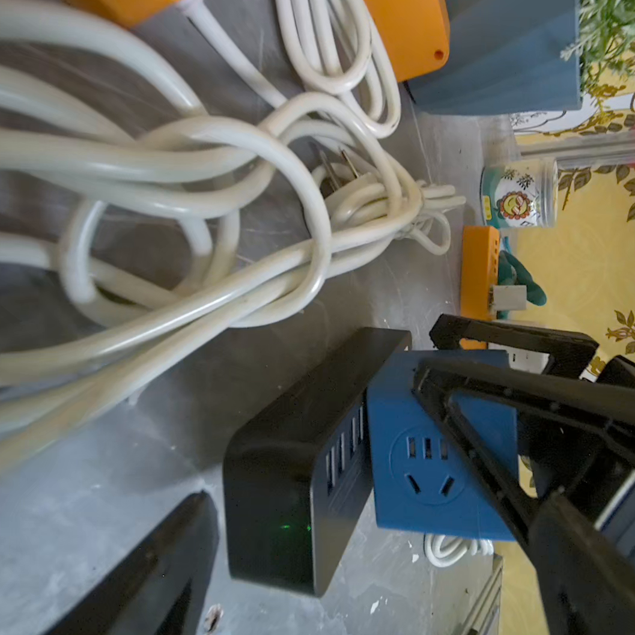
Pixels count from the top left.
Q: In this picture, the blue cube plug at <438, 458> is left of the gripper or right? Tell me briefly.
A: Should be right.
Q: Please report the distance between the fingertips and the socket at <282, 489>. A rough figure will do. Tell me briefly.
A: The fingertips are 0.04 m from the socket at <282, 489>.
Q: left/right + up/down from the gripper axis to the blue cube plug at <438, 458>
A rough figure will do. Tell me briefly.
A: You'd move 0.03 m to the right and 0.03 m down.
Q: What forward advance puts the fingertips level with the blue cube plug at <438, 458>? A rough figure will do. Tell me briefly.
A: Estimated 0.05 m.
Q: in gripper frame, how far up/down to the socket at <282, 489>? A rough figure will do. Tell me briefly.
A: You'd move 0.02 m down.
